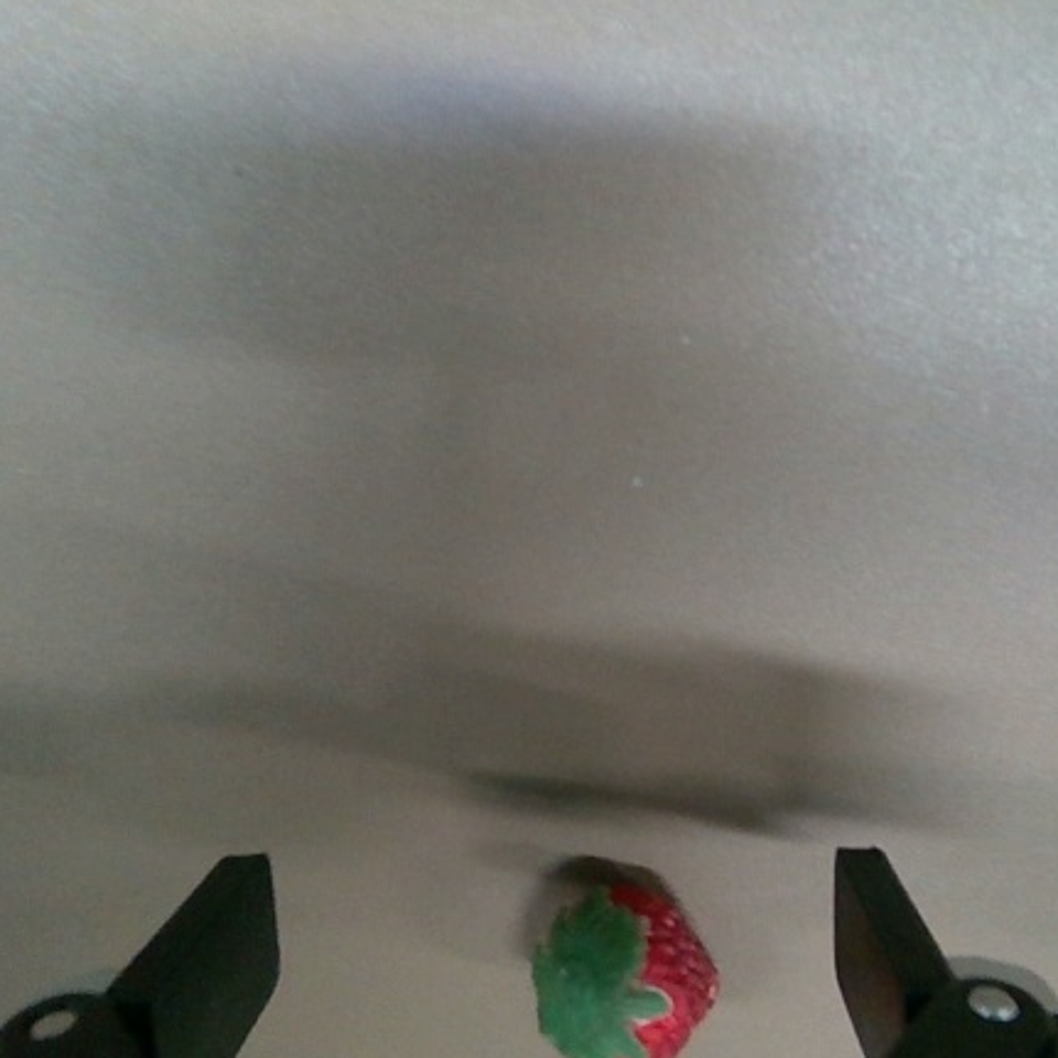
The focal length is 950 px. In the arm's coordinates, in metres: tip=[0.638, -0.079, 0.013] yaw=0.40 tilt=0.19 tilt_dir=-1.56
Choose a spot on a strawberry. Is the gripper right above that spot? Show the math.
Strawberry: at (622, 965)
Going straight down, the gripper lands at: (569, 808)
Offset right in the picture ~ 0.012 m
Offset up in the picture ~ -0.019 m
Picture right, in the arm's axes = (cos(yaw), sin(yaw)) = (cos(0.40), sin(0.40)) = (0.921, 0.389)
Picture up, in the arm's axes = (-sin(yaw), cos(yaw)) = (-0.389, 0.921)
Move = offset right * picture right + offset up * picture up = 0.012 * (0.921, 0.389) + (-0.019) * (-0.389, 0.921) = (0.018, -0.013) m
Goal = tip + move = (0.638, -0.079) + (0.018, -0.013) = (0.656, -0.092) m
Distance to move = sqrt(0.018**2 + (-0.013)**2) = 0.022 m
Lined up (within 0.02 m)? 0.022 >= 0.02, so no
